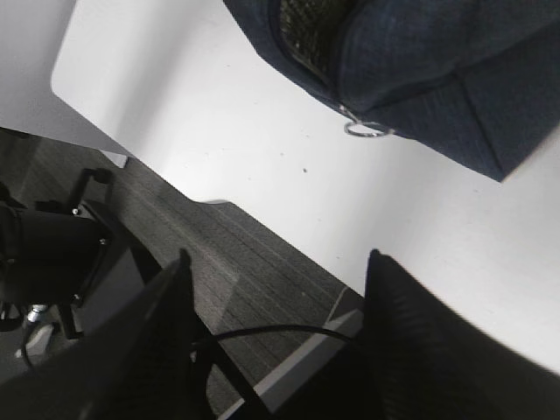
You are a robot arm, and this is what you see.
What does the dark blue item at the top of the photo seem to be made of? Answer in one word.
Fabric
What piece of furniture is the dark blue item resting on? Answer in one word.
Table
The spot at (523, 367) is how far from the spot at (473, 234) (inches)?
My estimate is 9.6 in.
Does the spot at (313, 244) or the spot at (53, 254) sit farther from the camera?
The spot at (53, 254), I'd say.
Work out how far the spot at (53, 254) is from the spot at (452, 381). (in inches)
About 18.7 in apart.
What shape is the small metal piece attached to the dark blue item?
It is a rounded loop, like a ring.
